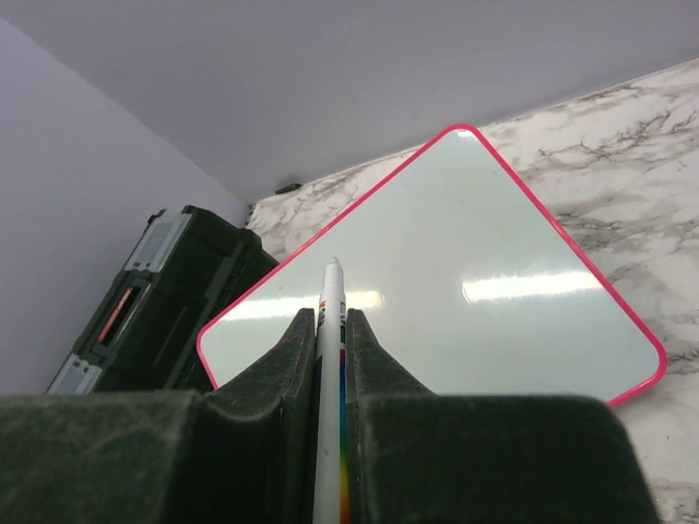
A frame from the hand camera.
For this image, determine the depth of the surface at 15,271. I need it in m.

0.683 m

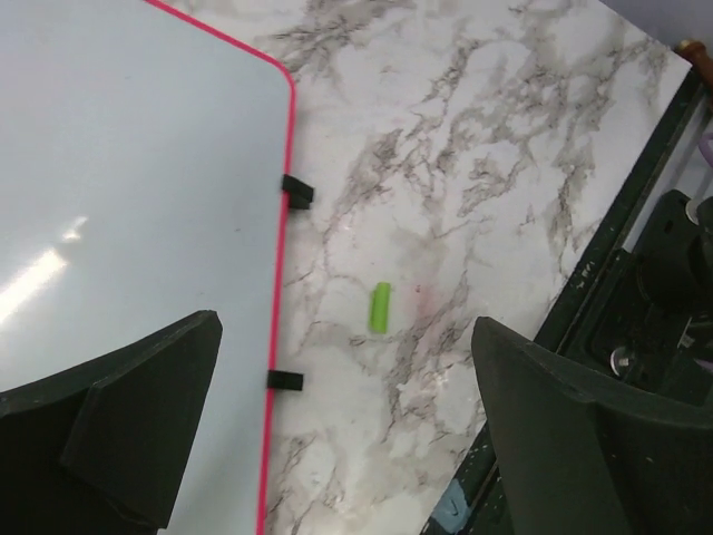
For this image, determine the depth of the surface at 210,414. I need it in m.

0.281 m

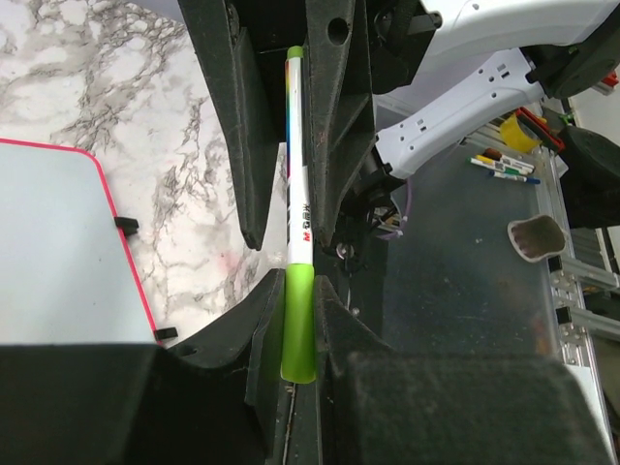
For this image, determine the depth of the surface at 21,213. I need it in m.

0.393 m

